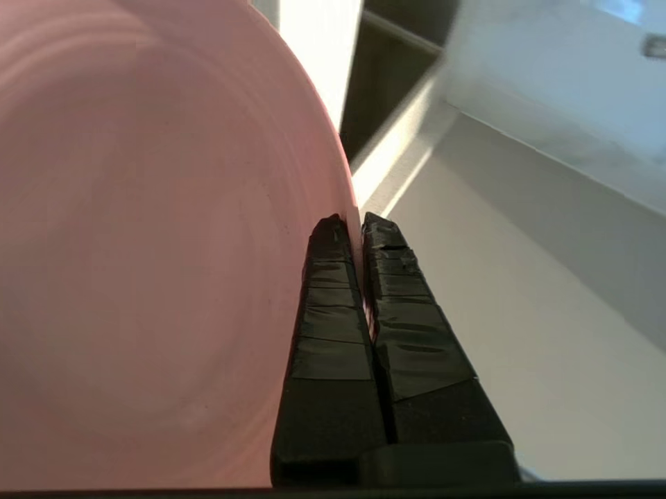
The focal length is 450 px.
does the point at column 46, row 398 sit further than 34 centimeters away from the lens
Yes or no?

no

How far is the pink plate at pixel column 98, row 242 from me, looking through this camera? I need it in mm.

202 millimeters

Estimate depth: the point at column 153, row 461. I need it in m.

0.19 meters

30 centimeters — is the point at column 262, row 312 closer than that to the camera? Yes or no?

yes

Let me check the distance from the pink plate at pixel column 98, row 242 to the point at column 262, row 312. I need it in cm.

9 centimeters

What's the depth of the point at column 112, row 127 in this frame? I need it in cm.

18 centimeters

